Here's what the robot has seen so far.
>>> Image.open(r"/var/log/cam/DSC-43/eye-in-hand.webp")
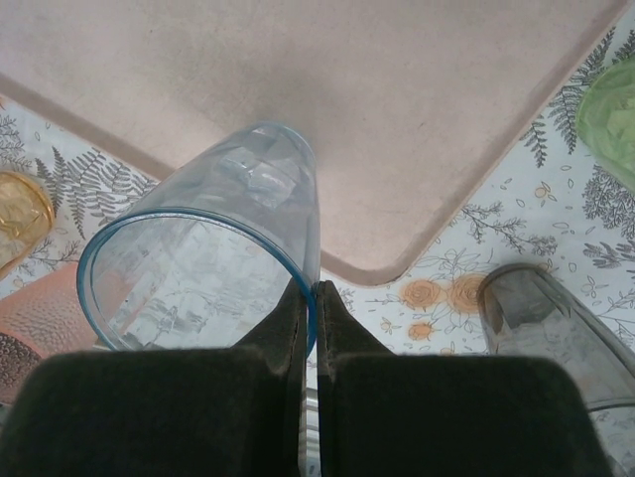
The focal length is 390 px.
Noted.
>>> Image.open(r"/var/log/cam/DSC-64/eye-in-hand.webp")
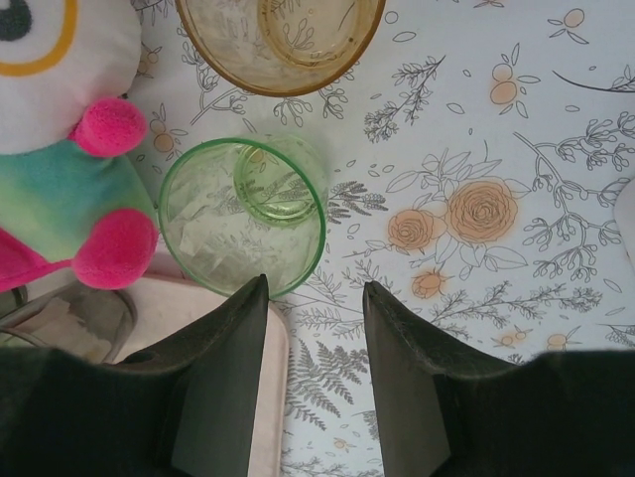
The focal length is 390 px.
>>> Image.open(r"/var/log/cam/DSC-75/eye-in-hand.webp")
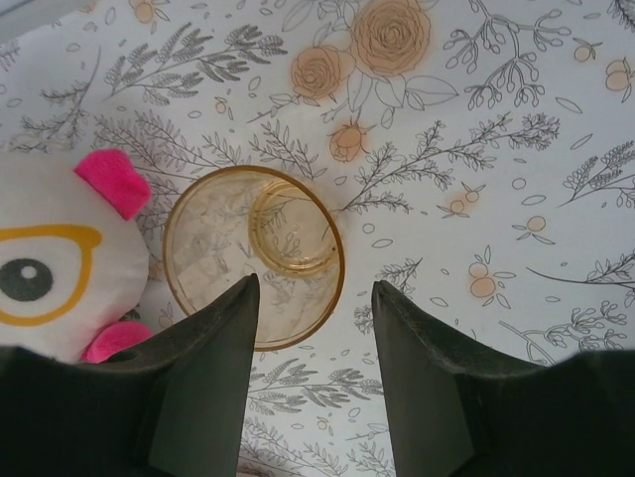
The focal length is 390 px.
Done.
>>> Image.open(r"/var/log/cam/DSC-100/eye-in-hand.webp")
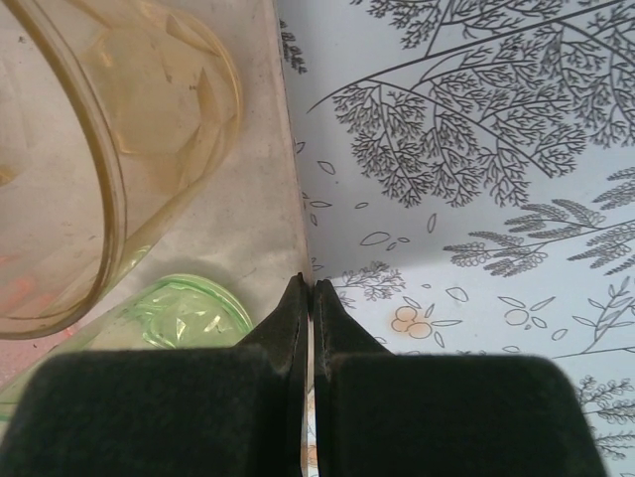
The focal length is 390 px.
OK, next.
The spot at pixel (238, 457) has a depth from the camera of 3.1 centimetres.
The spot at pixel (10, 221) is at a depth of 16.7 centimetres.
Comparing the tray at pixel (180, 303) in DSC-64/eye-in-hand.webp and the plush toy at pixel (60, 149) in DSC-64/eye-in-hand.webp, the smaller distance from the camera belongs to the plush toy.
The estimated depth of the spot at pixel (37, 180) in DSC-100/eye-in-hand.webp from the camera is 15.5 centimetres.
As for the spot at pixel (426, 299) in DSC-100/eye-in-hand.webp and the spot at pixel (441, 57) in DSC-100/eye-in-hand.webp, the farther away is the spot at pixel (426, 299) in DSC-100/eye-in-hand.webp.
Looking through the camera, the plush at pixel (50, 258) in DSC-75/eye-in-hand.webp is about 18.0 centimetres away.
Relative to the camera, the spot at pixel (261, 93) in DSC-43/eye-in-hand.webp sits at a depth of 25.4 centimetres.
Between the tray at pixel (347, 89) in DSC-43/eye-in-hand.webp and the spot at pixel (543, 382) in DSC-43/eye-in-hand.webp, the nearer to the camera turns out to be the spot at pixel (543, 382) in DSC-43/eye-in-hand.webp.
